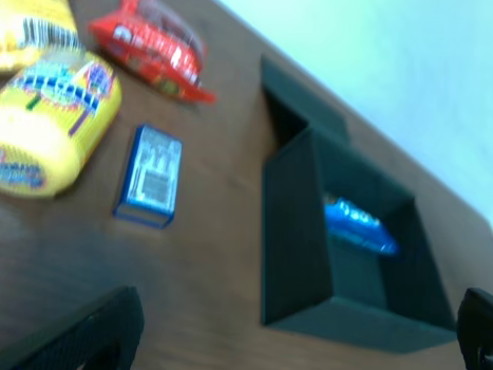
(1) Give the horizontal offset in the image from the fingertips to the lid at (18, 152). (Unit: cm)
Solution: Left 14.2 centimetres.
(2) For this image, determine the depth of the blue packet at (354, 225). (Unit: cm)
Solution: Around 39.8 centimetres.
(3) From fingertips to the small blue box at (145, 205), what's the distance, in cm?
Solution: Around 17.6 centimetres.
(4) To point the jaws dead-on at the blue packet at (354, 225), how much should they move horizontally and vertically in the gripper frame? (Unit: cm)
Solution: Right 6.6 centimetres / down 14.7 centimetres.
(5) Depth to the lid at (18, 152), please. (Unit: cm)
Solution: Around 17.4 centimetres.
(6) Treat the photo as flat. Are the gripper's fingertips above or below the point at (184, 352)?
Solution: Above.
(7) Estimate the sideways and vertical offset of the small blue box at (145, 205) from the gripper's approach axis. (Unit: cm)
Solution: Left 10.5 centimetres / down 4.5 centimetres.
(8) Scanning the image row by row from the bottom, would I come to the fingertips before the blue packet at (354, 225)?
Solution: Yes.
